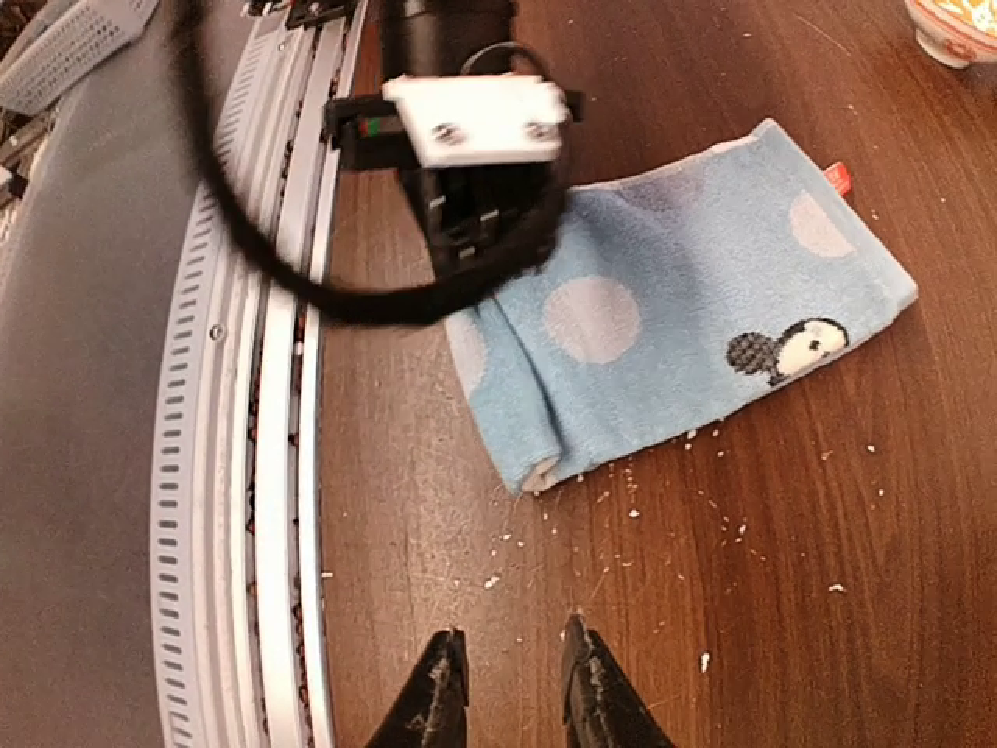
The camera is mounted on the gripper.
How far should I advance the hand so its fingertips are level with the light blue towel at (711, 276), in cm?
Roughly 18 centimeters ahead of the tips.
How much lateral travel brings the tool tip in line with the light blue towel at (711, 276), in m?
Maybe 0.10 meters to the right.
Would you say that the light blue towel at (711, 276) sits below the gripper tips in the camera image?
No.
